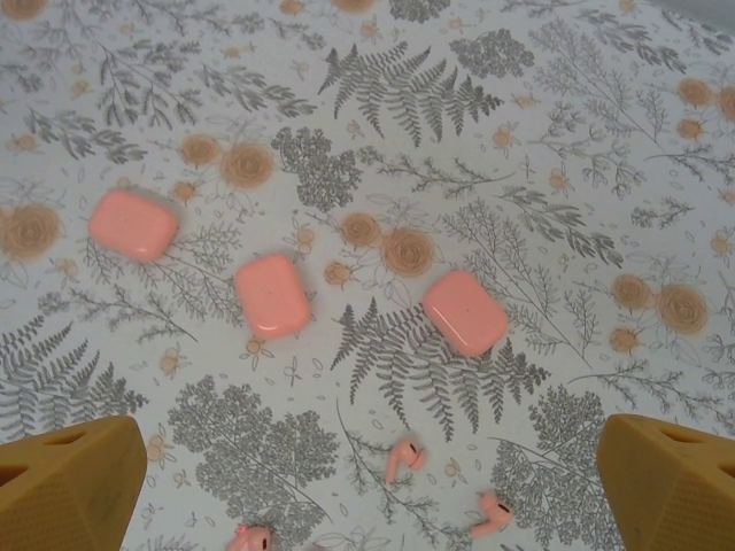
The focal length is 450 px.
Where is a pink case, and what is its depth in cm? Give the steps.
Pixel: (463, 310)
Edge pixels: (438, 281), (492, 345)
Size in pixels = √((492 - 438)² + (345 - 281)²) = 84 px
Actual size ≈ 5.8 cm
Depth = focal length × actual size / size in pixels = 450 × 5.8 / 84 = 31.1 cm
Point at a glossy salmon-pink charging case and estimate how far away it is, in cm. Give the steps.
Pixel: (277, 309)
Edge pixels: (258, 258), (285, 334)
Size in pixels = √((285 - 258)² + (334 - 258)²) = 81 px
Actual size ≈ 5.8 cm
Depth = focal length × actual size / size in pixels = 450 × 5.8 / 81 = 32.2 cm
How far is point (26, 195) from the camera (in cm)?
35.2
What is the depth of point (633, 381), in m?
0.330
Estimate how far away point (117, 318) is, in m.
0.329
